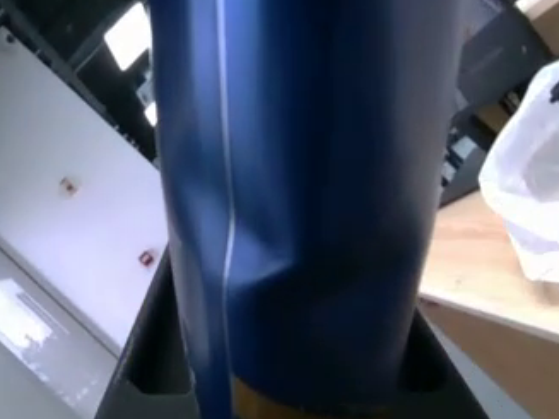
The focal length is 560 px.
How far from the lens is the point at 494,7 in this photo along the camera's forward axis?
894 millimetres

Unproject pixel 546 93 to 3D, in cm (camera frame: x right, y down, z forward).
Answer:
(28.9, -12.5, 64.8)

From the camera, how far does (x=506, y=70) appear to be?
3.062ft

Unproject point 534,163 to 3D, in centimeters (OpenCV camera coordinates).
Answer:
(28.5, -5.0, 66.3)

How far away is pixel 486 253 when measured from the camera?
81.6 centimetres

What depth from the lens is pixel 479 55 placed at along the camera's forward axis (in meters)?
0.956

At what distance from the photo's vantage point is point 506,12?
0.885 metres

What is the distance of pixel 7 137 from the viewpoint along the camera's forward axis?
3.352 m

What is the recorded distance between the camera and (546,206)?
616 millimetres

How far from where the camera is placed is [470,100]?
101.4 centimetres

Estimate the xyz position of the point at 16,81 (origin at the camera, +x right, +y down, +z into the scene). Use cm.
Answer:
(-165.1, -80.5, 343.4)

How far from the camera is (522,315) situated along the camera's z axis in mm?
611
